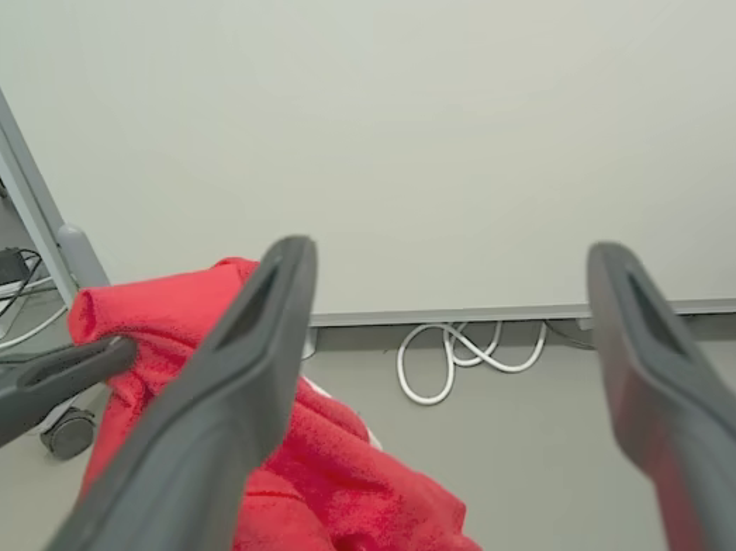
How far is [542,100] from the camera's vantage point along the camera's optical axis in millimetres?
690

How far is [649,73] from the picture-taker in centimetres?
64.4

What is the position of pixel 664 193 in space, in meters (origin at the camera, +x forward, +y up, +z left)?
(0.711, 0.089, -0.323)

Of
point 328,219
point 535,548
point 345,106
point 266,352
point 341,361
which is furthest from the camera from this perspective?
point 341,361

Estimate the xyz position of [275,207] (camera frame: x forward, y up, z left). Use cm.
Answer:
(86.3, 8.5, 11.4)

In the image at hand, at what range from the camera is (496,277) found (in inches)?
32.83

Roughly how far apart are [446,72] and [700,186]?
299 millimetres

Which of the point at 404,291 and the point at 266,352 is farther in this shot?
the point at 404,291

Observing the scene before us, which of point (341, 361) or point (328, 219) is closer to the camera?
point (328, 219)

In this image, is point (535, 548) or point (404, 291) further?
point (404, 291)

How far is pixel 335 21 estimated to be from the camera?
70.5 centimetres

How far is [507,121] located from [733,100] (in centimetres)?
23.1

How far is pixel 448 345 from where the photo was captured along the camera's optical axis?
93.3 cm

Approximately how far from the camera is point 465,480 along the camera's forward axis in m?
0.749

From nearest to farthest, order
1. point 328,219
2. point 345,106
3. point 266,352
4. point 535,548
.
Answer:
point 266,352, point 535,548, point 345,106, point 328,219

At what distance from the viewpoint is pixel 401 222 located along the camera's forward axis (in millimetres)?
825

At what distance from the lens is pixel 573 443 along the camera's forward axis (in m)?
0.754

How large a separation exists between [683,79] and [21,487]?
917 mm

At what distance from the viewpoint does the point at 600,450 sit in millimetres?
733

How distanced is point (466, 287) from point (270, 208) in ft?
0.857

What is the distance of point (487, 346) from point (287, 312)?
33.48 inches

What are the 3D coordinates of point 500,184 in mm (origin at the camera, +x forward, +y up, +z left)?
(760, 103, -148)

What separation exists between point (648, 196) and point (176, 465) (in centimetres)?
73.0
